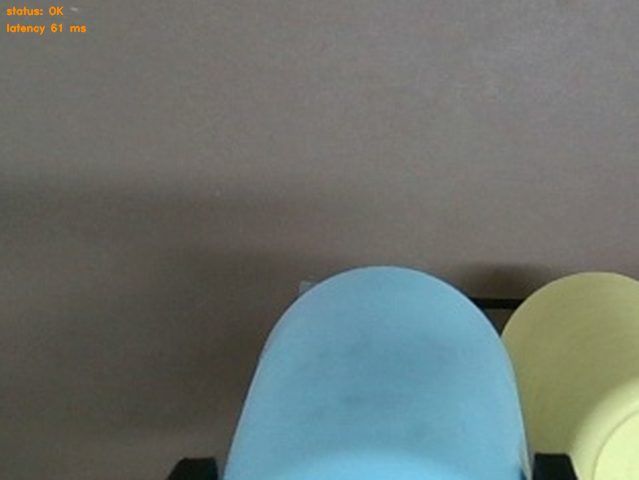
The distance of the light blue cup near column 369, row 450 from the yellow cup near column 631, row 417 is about 11.4 cm.
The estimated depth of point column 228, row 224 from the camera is 37.1 cm.
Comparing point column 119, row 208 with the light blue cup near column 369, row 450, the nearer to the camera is the light blue cup near column 369, row 450.
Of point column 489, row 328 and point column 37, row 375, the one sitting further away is point column 37, row 375.
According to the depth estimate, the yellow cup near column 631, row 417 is 21.8 cm from the camera.
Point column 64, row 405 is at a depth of 38.6 cm.
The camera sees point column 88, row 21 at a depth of 35.6 cm.
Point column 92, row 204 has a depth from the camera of 37.0 cm.
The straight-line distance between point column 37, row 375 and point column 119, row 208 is 8.6 cm.
